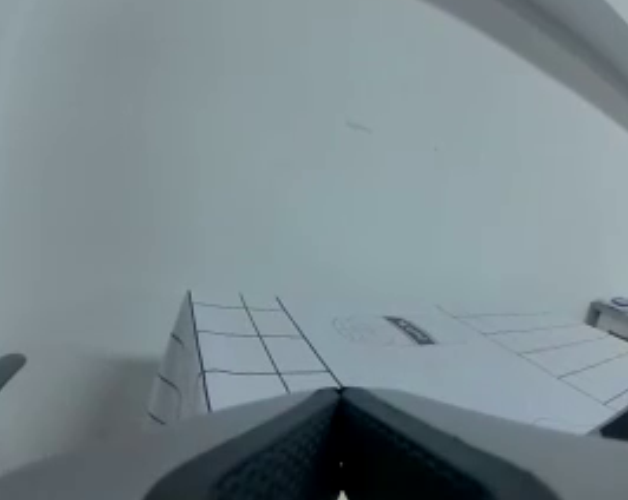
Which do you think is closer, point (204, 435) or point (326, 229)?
point (204, 435)

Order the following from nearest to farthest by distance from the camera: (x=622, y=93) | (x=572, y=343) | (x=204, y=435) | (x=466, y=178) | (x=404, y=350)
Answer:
(x=204, y=435) < (x=404, y=350) < (x=572, y=343) < (x=466, y=178) < (x=622, y=93)

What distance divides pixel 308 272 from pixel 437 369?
30.5 centimetres

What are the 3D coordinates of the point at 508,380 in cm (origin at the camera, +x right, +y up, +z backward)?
(22.5, -15.8, -37.3)

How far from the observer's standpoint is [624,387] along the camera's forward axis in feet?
1.217

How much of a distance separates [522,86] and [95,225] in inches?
34.67

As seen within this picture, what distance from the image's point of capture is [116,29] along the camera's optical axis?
43.9 cm

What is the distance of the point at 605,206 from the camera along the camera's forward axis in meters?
0.868

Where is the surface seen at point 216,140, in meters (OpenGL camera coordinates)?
(-0.153, 0.167, -0.527)

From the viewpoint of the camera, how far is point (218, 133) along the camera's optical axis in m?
0.525

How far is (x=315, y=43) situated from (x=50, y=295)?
1.936ft

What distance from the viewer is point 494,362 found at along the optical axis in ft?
1.381

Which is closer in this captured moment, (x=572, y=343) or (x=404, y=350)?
(x=404, y=350)

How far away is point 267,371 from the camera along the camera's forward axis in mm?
315

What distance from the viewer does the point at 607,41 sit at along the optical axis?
0.642 meters

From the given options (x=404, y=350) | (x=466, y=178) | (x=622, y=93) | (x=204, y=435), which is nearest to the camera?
(x=204, y=435)

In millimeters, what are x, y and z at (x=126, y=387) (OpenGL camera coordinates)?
(-332, -245, -583)

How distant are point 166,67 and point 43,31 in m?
0.199

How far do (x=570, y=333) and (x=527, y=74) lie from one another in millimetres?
575

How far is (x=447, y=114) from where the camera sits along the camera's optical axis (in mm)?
630

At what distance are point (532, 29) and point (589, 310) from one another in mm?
880

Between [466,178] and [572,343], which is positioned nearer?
[572,343]

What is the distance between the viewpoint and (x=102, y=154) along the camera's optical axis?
0.483m
